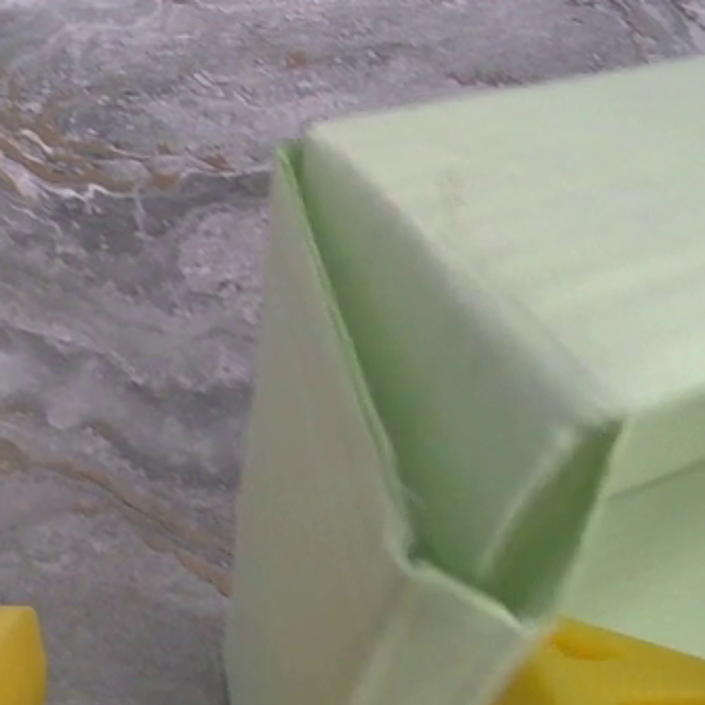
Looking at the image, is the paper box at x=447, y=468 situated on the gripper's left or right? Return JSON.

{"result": "right"}

